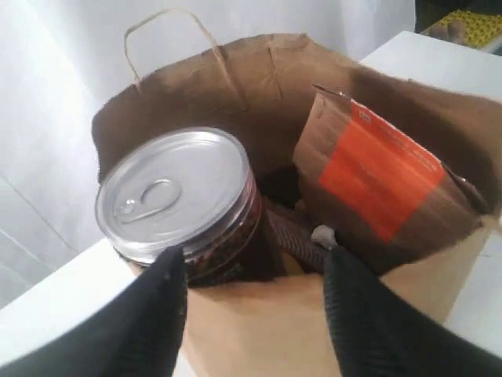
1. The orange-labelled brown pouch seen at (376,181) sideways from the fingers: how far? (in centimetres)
Right 8.1cm
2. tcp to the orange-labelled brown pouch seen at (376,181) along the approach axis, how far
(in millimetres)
137mm
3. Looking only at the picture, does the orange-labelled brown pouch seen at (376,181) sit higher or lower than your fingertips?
Higher
